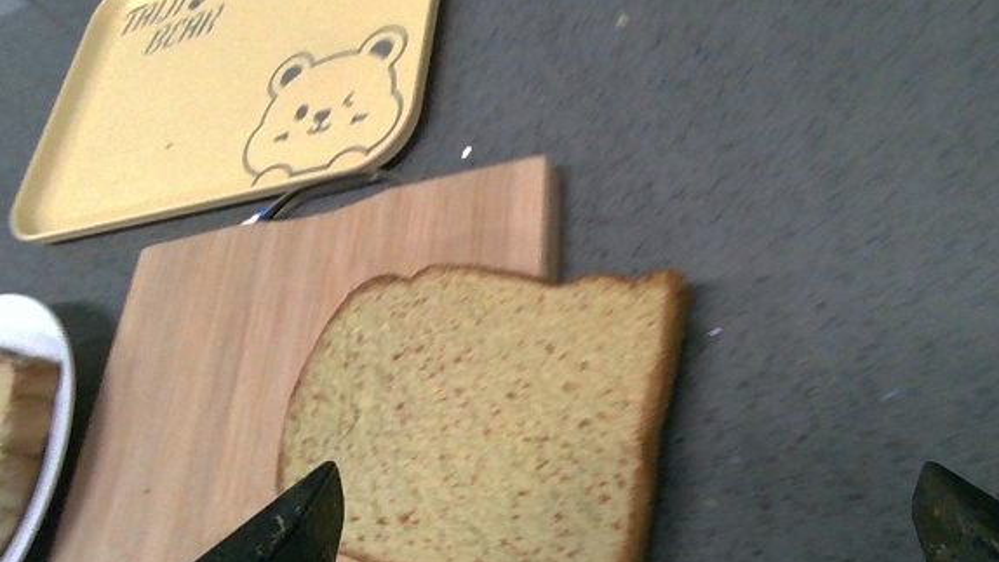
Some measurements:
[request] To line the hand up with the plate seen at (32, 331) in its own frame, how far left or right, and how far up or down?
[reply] The gripper should go 279 millimeters left and 109 millimeters down.
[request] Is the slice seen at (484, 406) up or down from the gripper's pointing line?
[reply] In the gripper frame, the vertical direction toward the slice seen at (484, 406) is down.
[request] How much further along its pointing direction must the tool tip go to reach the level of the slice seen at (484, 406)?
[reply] Close to 112 millimeters.
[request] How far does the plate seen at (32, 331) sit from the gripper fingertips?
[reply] I estimate 375 millimeters.
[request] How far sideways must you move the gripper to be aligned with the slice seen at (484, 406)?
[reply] It's 33 millimeters left.
